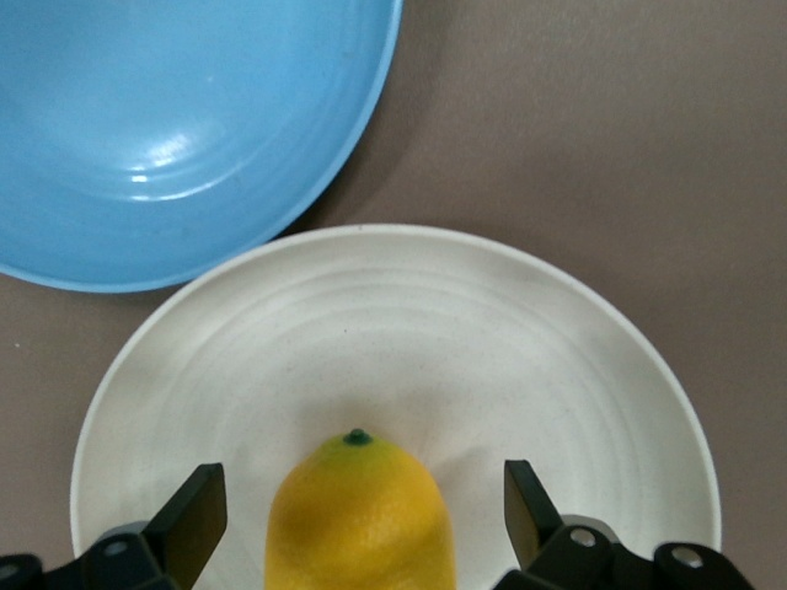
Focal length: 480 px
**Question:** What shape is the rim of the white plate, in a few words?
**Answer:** Round, like a circle

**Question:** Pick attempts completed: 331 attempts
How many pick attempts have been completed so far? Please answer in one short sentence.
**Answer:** 331 pick attempts have been completed.

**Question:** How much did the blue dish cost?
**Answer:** Can't tell from a photo

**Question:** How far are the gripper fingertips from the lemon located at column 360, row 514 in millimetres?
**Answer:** 32

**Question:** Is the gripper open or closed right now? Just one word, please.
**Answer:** Open

